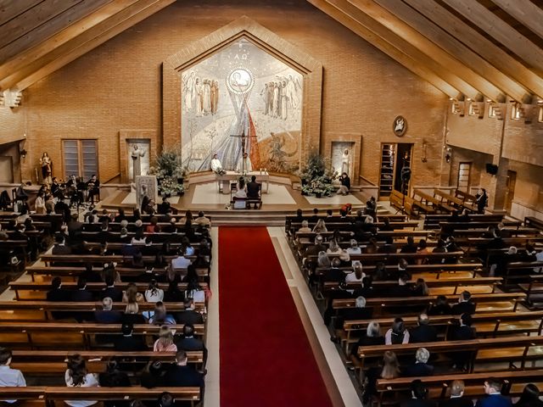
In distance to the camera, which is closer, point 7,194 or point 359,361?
point 359,361

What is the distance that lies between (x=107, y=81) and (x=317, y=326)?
50.6 ft

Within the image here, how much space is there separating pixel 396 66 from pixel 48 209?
1460cm

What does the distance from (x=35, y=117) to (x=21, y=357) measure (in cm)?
1649

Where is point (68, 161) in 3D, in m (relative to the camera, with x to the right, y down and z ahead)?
(-8.10, -1.67, 21.75)

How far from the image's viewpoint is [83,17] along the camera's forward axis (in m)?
14.1

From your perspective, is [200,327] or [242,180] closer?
[200,327]

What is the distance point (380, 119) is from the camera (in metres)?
22.5

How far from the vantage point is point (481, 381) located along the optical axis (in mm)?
6754

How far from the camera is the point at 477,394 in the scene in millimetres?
6746

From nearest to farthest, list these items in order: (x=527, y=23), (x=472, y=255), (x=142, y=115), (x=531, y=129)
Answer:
(x=527, y=23)
(x=472, y=255)
(x=531, y=129)
(x=142, y=115)

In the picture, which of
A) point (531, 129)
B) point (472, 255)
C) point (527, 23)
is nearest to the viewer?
point (527, 23)

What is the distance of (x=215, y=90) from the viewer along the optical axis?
22.5 m

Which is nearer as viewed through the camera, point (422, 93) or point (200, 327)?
point (200, 327)

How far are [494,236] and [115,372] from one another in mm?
10168

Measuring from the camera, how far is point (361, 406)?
7160 millimetres

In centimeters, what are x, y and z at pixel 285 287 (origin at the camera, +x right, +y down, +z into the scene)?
(29, 176, 1147)

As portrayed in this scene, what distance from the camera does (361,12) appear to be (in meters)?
17.6

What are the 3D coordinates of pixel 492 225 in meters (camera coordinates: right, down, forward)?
(6.22, 0.61, 15.34)

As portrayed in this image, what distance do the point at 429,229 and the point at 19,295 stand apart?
11116 millimetres

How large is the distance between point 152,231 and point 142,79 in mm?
10255

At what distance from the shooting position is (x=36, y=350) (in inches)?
297

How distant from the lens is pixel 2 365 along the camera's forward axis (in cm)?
614
